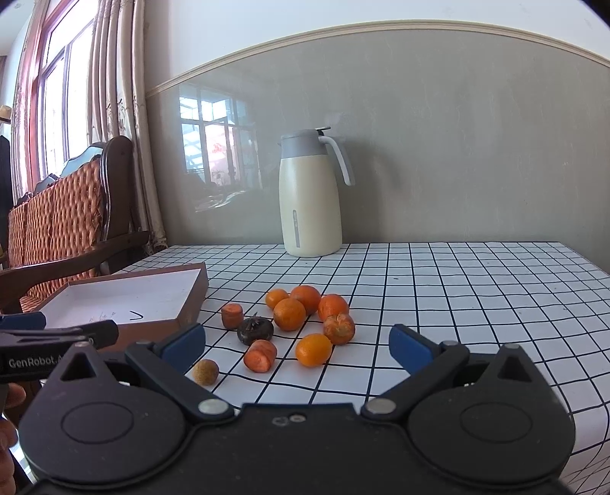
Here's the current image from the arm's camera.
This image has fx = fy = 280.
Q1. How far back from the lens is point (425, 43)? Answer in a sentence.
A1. It's about 19.4 inches away.

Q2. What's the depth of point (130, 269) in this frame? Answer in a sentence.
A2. It's about 25.7 inches away.

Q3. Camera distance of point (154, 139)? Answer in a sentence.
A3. It's about 32.1 inches away.

